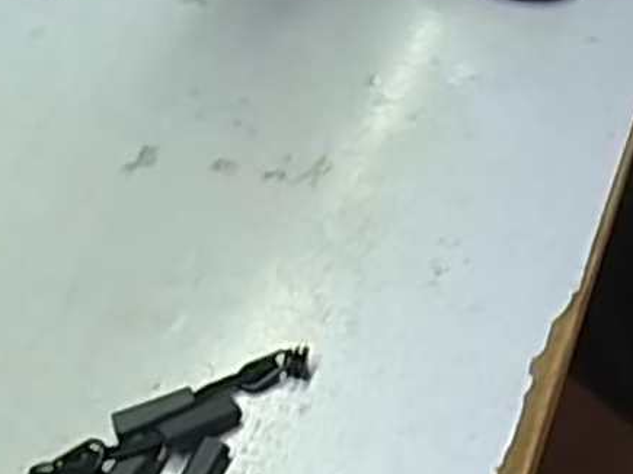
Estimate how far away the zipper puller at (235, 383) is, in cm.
27.2
